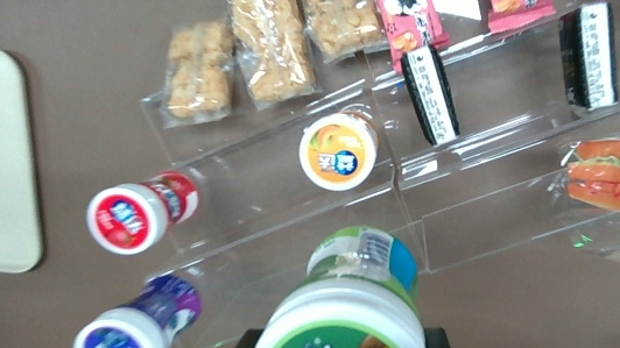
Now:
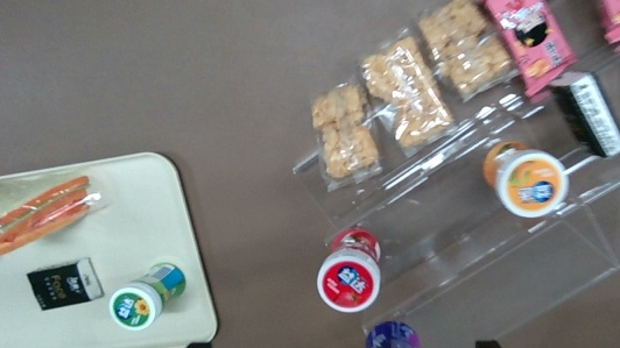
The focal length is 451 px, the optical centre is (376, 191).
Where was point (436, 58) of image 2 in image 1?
[309, 11]
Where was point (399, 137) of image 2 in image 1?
[251, 87]
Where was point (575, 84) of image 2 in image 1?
[412, 53]
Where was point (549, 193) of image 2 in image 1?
[352, 166]
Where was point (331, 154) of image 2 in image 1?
[176, 89]
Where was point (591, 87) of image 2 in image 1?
[427, 61]
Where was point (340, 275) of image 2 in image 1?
[114, 209]
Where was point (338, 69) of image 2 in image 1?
[214, 3]
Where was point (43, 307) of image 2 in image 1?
out of view
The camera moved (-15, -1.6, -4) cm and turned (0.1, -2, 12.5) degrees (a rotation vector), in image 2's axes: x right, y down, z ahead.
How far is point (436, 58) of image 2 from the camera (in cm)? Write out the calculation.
Same point in image 1: (309, 11)
Lens distortion: small
Corrected for the turn = (309, 11) rotated by (-0.1, 2, -12.5) degrees = (288, 30)
Shift in x = 288 - 436 = -148 px
Pixels from centre = 288 - 376 = -88 px
Depth = (focal length × move right - pixels from centre × move ahead) / shift = (451 × (-15) - (-88) × (-4)) / (-148) = (-6765 - 352) / (-148) = -7117 / (-148) = 48.1 cm
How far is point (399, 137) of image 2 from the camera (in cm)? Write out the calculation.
Same point in image 1: (251, 87)
Lens distortion: small
Corrected for the turn = (251, 87) rotated by (-0.1, 2, -12.5) degrees = (249, 116)
Shift in x = 249 - 399 = -150 px
Pixels from centre = 249 - 376 = -127 px
Depth = (focal length × move right - pixels from centre × move ahead) / shift = (451 × (-15) - (-127) × (-4)) / (-150) = (-6765 - 508) / (-150) = -7273 / (-150) = 48.5 cm
